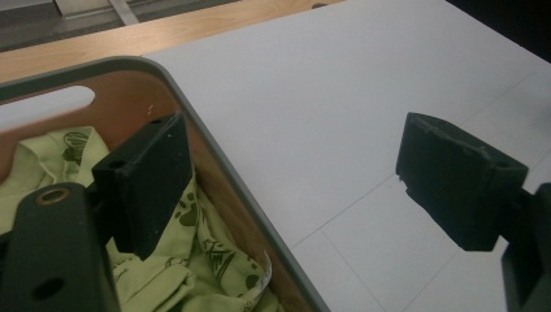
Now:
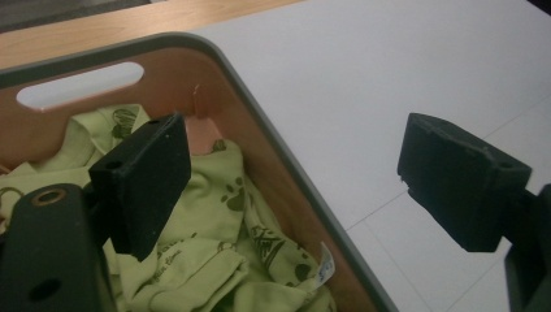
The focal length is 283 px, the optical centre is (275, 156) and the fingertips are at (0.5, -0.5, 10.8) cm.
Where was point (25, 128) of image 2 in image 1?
out of view
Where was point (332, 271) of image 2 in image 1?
[269, 277]
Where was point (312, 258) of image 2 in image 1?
[260, 267]
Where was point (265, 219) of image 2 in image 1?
[217, 232]
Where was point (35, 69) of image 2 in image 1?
out of view
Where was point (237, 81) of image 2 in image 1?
[182, 100]
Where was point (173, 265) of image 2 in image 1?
[118, 284]
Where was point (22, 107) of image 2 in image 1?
out of view
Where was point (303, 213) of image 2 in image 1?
[251, 225]
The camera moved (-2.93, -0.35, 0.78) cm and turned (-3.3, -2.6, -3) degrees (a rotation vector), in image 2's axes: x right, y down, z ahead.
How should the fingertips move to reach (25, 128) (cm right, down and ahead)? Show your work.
Match in image 1: out of view, so can't triangulate
Estimated depth ≈ 20.5 cm
Right of the camera ≈ -18.3 cm
Down from the camera ≈ -2.1 cm
Offset = (right, down, depth) - fingertips = (-18.3, -2.1, 20.5) - (0.5, -0.5, 10.8) = (-18.8, -1.6, 9.7) cm
Would the fingertips close on that exact spot? no
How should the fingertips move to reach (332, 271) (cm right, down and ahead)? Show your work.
Match in image 1: (269, 277)
Lens distortion: small
Without the rotation = (269, 277) rotated by (3.3, 2.6, 3) degrees = (276, 258)
Disparity in x = 276 - 332 = -56 px
Pixels from centre = 276 - 275 = 1 px
Depth = (focal length · move right - pixels from centre · move ahead) / disparity = (283 · (-2.93) - 1 · 0.78) / (-56) = (-829.19 - 0.78) / (-56) = -829.97 / (-56) = 14.8 cm
Right of the camera = (x - centre x) · depth / focal length = (332 - 275) · 14.8 / 283 = 3.0 cm
Down from the camera = (y - centre y) · depth / focal length = (271 - 156) · 14.8 / 283 = 6.0 cm
Offset = (right, down, depth) - fingertips = (3.0, 6.0, 14.8) - (0.5, -0.5, 10.8) = (2.5, 6.5, 4.0) cm
Would the fingertips close on that exact spot? no
